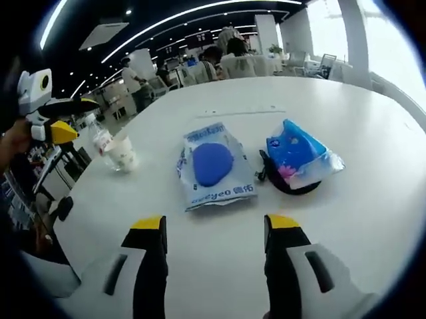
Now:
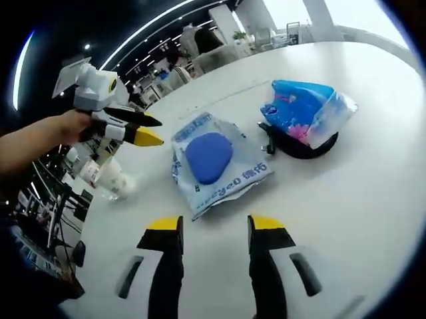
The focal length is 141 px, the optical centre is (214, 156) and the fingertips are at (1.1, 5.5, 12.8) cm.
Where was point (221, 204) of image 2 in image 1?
[211, 206]
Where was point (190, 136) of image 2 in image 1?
[201, 140]
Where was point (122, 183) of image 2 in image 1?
[129, 159]
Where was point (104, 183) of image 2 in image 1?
[113, 154]
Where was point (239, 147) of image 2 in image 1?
[238, 166]
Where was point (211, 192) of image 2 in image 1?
[205, 194]
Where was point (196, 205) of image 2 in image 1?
[191, 200]
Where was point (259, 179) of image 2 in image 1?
[244, 196]
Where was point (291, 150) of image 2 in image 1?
[277, 182]
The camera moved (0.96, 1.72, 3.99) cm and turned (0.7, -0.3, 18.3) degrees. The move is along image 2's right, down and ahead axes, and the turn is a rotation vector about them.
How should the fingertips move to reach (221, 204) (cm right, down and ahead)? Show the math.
Match in image 1: (211, 206)
Lens distortion: small
With the camera's turn undone = (211, 206) rotated by (-0.7, 0.3, -18.3) degrees = (228, 206)
Parallax in x = 228 - 221 = 7 px, too small to triangulate
Depth by eye ~ 15.9 cm
Right of the camera ~ 0.8 cm
Down from the camera ~ 5.6 cm
From the fingertips = (right, down, depth) - fingertips = (0.8, 5.6, 15.9) - (1.1, 5.5, 12.8) = (-0.3, 0.1, 3.1) cm
Would closing now pinch that exact spot? no
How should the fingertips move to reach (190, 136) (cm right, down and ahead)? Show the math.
Match in image 1: (201, 140)
Lens distortion: small
With the camera's turn undone = (201, 140) rotated by (-0.7, 0.3, -18.3) degrees = (198, 146)
Parallax in y = 146 - 136 = 10 px
Pixels from centre = 146 - 156 = -10 px
Depth = (focal length * move down - pixels from centre * move ahead) / parallax = (141 * 1.72 - (-10) * 3.99) / 10 = (242.52 - (-39.9)) / 10 = 282.42 / 10 = 28.2 cm
Right of the camera ~ -5.0 cm
Down from the camera ~ -4.2 cm
From the fingertips = (right, down, depth) - fingertips = (-5.0, -4.2, 28.2) - (1.1, 5.5, 12.8) = (-6.1, -9.7, 15.4) cm
Would closing now pinch that exact spot? no
